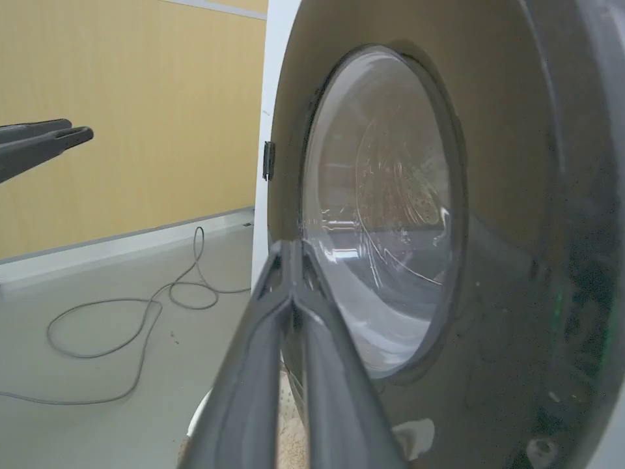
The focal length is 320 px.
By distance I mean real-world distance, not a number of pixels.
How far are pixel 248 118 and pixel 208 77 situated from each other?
21.5cm

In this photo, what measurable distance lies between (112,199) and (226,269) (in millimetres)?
416

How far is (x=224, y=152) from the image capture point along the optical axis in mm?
1165

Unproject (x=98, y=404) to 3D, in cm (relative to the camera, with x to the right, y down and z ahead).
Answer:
(-41.7, 33.2, 58.3)

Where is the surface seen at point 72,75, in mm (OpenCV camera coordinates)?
(-609, -406, 747)

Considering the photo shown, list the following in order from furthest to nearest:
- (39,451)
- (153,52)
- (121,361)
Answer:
1. (153,52)
2. (121,361)
3. (39,451)

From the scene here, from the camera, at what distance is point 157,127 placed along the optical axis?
95.1cm

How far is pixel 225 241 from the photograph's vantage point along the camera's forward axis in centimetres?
121.4

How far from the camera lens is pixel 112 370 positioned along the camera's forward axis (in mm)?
654

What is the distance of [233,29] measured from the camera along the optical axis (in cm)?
99.5

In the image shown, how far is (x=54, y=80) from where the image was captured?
28.49 inches

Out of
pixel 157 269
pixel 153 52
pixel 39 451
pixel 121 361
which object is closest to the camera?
pixel 39 451

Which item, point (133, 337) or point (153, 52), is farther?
point (153, 52)

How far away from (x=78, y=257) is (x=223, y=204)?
0.532 m

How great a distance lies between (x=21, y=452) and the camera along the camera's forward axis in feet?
1.563

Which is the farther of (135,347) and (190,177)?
(190,177)

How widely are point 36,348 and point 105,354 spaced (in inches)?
6.24

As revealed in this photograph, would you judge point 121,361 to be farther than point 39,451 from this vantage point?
Yes

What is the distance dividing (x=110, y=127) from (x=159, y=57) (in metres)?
0.246

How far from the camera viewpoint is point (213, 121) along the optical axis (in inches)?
42.54

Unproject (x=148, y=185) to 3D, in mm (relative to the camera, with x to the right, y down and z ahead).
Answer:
(-537, -161, 1006)

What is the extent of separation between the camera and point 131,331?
755mm

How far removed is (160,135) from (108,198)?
255 millimetres
